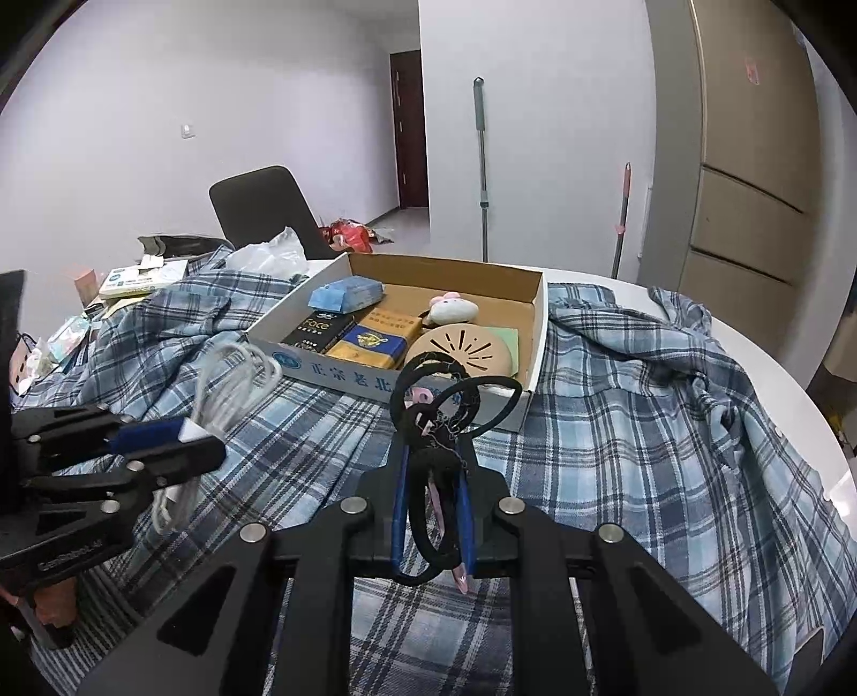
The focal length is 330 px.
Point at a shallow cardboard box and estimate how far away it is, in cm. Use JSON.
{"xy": [510, 295], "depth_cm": 34.9}
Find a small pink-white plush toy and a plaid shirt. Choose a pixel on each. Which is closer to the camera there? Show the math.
Small pink-white plush toy: at (450, 308), depth ≈ 28.8 cm
Plaid shirt: at (647, 431), depth ≈ 20.6 cm
Comparison: 20.6 < 28.8
Answer: plaid shirt
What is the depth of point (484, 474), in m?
0.094
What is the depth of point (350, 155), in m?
2.739
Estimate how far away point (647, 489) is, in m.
0.168
